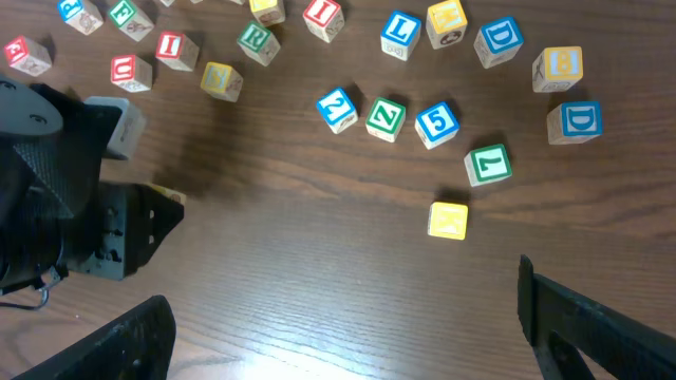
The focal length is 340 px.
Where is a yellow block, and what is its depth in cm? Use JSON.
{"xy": [447, 212], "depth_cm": 30.7}
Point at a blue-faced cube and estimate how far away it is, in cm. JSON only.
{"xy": [399, 36], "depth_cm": 33.3}
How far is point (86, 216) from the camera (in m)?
0.231
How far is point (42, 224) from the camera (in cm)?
20.4
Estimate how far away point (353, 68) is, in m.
0.370
